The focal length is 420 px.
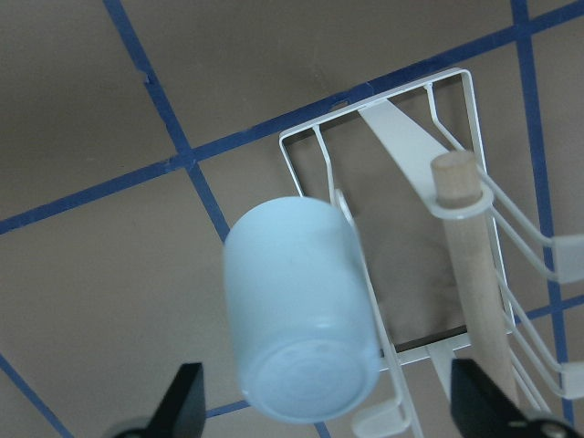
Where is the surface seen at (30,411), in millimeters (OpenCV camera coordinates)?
(-253, 185, 405)

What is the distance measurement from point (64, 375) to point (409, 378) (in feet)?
1.039

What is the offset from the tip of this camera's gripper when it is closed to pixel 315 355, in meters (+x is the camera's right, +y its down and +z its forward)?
(-0.004, -0.005, 0.003)

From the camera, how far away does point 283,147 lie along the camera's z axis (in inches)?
11.66

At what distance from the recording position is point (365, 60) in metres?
0.279

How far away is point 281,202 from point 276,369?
7.7cm

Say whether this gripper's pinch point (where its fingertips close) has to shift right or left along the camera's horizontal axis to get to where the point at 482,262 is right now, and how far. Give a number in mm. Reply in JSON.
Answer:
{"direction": "right", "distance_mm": 51}

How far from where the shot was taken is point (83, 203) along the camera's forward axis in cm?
31.6

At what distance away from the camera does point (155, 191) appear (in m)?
0.314

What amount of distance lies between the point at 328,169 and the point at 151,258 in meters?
0.157

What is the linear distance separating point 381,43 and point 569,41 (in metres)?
0.124

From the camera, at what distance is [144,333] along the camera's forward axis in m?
0.368

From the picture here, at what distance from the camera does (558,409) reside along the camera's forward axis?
422 mm

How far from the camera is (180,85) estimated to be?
11.11 inches

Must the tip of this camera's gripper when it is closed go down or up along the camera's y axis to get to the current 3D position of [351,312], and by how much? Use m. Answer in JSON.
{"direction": "up", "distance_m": 0.020}

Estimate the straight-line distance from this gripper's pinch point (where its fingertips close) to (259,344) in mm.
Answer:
27

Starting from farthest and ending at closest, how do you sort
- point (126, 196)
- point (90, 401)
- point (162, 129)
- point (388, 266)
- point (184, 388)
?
1. point (90, 401)
2. point (388, 266)
3. point (126, 196)
4. point (162, 129)
5. point (184, 388)

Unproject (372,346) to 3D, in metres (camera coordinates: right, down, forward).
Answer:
(0.032, 0.051, 0.170)

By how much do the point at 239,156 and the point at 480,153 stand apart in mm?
171

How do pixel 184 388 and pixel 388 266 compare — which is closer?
pixel 184 388

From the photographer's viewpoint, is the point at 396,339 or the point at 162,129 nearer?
the point at 162,129

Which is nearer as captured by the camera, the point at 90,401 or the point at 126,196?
the point at 126,196

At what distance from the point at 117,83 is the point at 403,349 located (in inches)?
12.41

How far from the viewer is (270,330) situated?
0.537 feet

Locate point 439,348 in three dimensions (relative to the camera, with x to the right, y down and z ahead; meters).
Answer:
(0.128, 0.114, 0.374)

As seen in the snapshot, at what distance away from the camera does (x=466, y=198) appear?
132 millimetres

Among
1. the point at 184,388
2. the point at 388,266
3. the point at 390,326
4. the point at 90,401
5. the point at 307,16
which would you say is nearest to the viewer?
the point at 184,388
